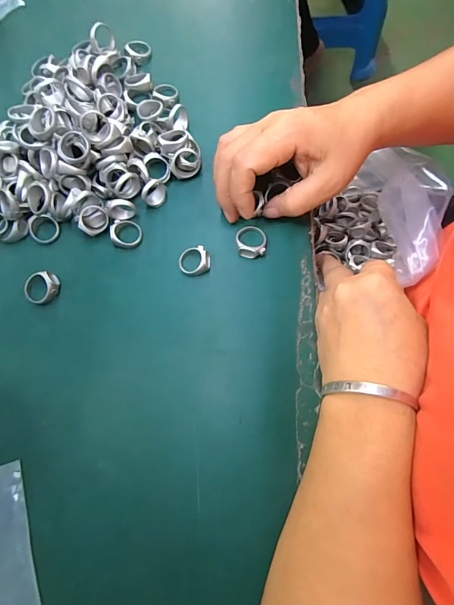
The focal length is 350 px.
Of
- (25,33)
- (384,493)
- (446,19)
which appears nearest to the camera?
(384,493)

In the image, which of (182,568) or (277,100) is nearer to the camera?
(182,568)

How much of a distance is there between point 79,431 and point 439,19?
1.674 meters

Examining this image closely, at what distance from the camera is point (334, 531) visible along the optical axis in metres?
0.176

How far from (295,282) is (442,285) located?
0.324ft

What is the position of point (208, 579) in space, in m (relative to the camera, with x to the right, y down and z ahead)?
(-0.012, 0.177, 0.219)

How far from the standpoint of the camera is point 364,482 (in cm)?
17.7

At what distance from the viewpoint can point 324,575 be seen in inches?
6.62

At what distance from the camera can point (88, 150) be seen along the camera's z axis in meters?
0.278

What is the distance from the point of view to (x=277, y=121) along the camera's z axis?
0.769 feet

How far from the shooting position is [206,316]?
0.263 metres

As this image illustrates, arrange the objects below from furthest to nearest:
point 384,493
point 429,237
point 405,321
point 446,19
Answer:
point 446,19 > point 429,237 > point 405,321 > point 384,493

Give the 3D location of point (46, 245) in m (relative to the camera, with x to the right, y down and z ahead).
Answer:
(-0.149, -0.047, 0.289)

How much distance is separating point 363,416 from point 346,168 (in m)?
0.168

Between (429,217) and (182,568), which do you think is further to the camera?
(429,217)

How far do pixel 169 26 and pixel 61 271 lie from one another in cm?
26.4

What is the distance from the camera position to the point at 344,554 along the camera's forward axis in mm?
169

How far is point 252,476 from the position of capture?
0.236m

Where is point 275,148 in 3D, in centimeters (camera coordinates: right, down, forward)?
(3.3, -10.3, 23.2)

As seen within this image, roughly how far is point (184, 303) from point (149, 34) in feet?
0.896

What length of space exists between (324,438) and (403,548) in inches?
2.42

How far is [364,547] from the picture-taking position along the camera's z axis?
0.169m

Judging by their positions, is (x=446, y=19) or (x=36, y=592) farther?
(x=446, y=19)
